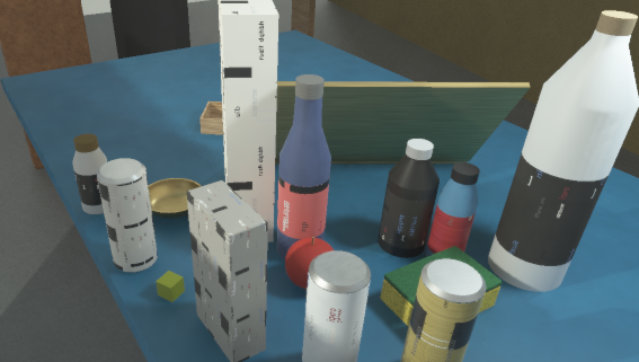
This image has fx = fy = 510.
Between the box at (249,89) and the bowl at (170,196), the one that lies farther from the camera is the bowl.
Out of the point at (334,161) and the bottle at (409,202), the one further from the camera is the point at (334,161).
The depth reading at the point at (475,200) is 61 cm.
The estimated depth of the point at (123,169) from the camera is 55 cm.
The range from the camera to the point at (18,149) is 244 cm.
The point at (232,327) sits 47 cm from the camera.
